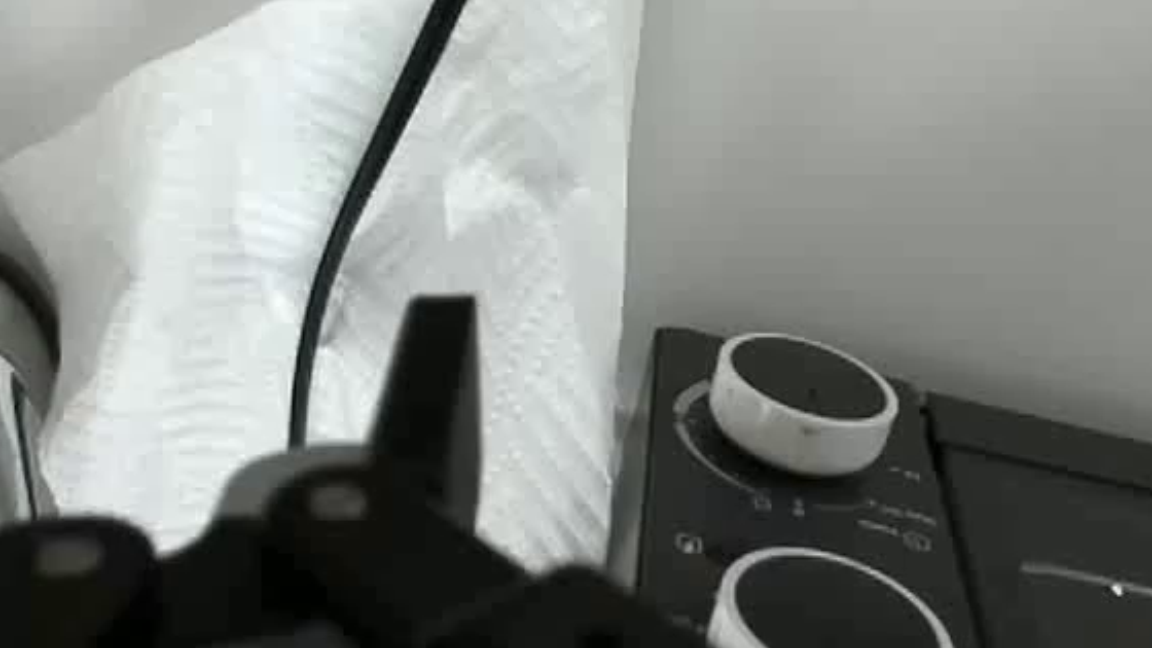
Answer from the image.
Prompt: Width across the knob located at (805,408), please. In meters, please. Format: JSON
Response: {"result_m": 0.040}

